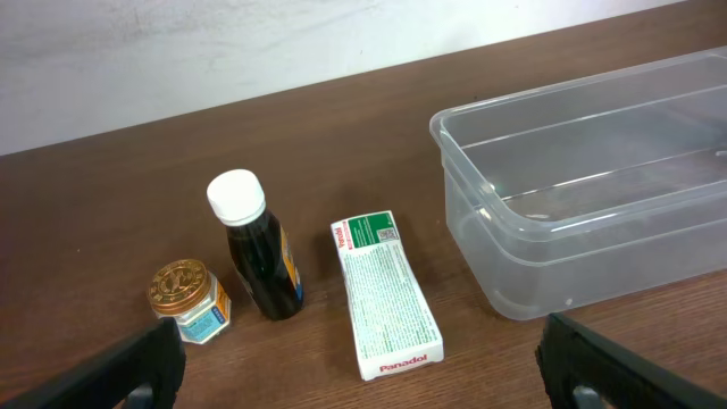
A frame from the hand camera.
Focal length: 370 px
How should I move, left or right, to get my gripper in line with the container located at column 584, row 159? Answer in a sentence.
=> To line up with the container located at column 584, row 159, the gripper must shift right.
How far does the TCP still need to travel forward to reach the level of the printed label located at column 291, row 267? Answer in a sentence.
=> Looking down the gripper's axis, the fingertips are behind the printed label located at column 291, row 267 by 5.5in.
Along the tool's pointing axis, how far past the tip is the bottle located at column 256, row 233? Answer in a sentence.
=> Along the tool axis, the bottle located at column 256, row 233 sits beyond the tool tip by 4.7in.
